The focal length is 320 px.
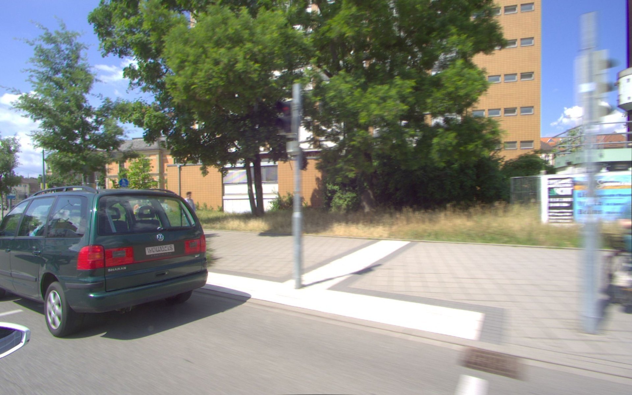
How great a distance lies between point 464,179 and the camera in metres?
18.4

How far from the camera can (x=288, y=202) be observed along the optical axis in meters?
27.6

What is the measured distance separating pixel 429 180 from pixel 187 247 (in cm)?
1758

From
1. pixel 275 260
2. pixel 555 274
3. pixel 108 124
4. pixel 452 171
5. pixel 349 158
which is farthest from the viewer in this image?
pixel 452 171

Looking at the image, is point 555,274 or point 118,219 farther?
point 555,274

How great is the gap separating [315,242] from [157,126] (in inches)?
409

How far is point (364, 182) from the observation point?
17.7 m

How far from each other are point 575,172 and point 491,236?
517 centimetres

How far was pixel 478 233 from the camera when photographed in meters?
10.1

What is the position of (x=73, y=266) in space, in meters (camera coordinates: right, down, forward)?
(-2.54, 0.63, 3.38)

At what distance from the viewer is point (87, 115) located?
984 centimetres

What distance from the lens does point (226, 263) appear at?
7.95 metres

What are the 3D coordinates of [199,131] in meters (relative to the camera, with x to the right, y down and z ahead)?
(-6.27, -3.73, 17.37)

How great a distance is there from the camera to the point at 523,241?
359 inches

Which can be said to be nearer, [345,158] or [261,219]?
[345,158]

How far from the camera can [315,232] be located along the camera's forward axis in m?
12.8

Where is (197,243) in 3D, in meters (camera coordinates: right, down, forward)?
(-1.51, 0.49, 4.09)

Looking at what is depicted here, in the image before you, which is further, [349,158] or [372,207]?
[372,207]

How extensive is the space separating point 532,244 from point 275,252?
7101 mm

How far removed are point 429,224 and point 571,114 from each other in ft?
21.0

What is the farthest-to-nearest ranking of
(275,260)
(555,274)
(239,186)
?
(239,186) → (275,260) → (555,274)

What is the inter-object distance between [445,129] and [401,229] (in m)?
6.01

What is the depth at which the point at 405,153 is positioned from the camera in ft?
43.8
